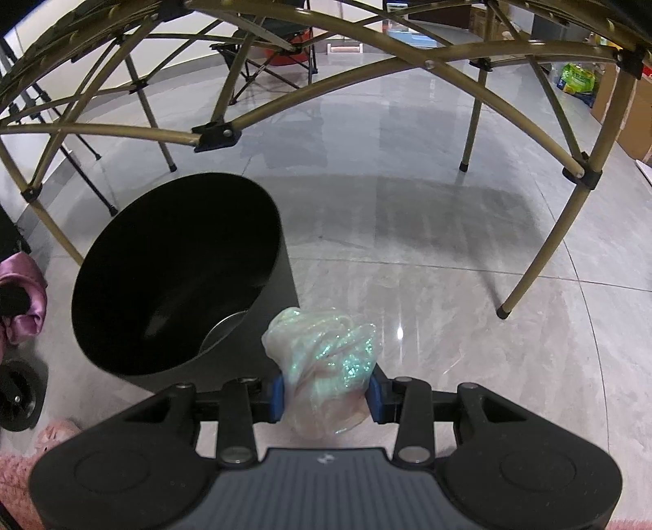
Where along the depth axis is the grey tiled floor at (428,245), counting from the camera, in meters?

Depth: 0.559 meters.

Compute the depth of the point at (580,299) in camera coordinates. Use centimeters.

Depth: 47.1 centimeters.

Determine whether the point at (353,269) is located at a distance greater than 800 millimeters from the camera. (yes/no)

no

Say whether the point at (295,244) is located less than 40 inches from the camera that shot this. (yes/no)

yes

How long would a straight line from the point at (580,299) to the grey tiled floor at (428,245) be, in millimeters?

Just about 363 millimeters.

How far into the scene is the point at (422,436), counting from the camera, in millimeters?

Maybe 62 millimeters.

